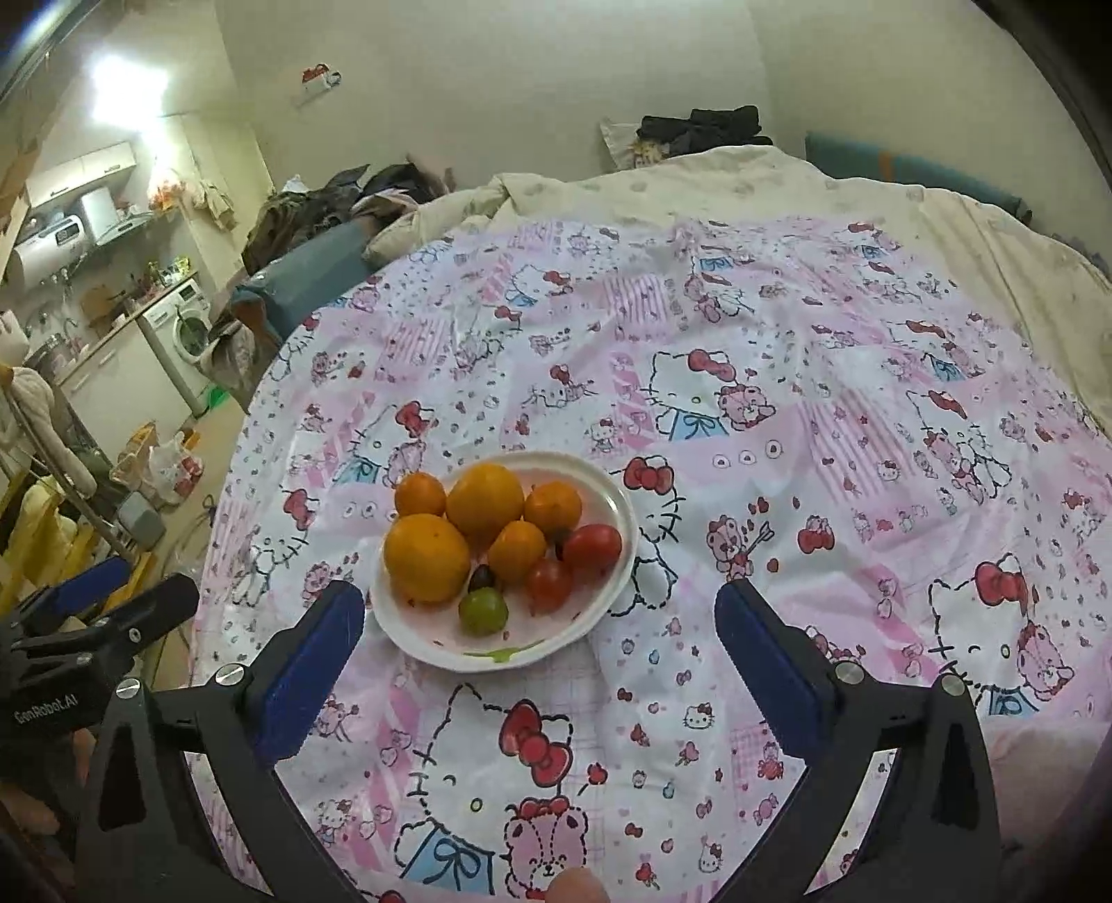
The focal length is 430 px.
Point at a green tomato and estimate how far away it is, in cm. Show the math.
Pixel: (484, 612)
Endpoints: (476, 589), (490, 634)
Apparent span = sqrt((490 - 476)^2 + (634 - 589)^2) = 47 px
Physical span ≈ 3.1 cm
Distance from the camera = focal length * physical span / apparent span = 430 * 3.1 / 47 = 28.4 cm
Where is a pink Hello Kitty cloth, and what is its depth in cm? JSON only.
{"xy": [812, 421], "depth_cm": 30.2}
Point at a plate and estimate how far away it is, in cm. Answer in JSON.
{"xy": [430, 635], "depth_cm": 26.5}
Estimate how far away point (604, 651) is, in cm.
23.8
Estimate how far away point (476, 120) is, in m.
1.169
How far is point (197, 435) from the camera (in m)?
1.866
